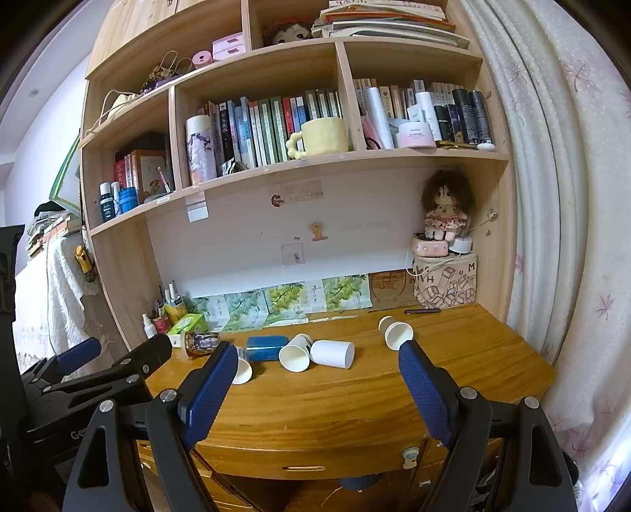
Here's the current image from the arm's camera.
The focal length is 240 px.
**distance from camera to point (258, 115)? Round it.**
0.50 m.

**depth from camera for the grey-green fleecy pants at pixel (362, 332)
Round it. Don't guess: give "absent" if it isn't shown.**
absent

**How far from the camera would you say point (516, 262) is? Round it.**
0.48 m.

